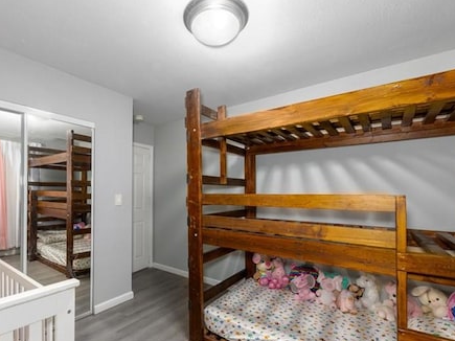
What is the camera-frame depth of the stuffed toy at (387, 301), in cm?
201.8
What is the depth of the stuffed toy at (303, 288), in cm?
235.4
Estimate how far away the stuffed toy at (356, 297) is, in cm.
217.8
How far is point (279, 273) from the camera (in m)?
2.543
